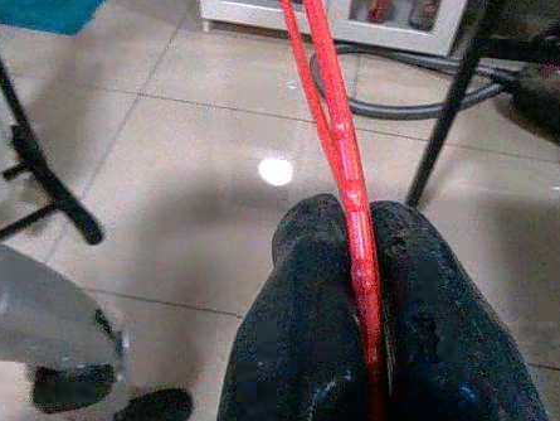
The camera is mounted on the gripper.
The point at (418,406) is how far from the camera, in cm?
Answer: I'd estimate 6.0 cm.
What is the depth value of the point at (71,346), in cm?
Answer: Approximately 49.5 cm.
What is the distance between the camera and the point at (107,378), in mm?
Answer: 549 mm, roughly.
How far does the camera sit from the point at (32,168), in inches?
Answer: 40.5 in or so.
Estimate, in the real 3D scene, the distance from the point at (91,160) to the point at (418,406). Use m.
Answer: Best guess: 1.178 m.
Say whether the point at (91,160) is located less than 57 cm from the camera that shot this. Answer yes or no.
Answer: No
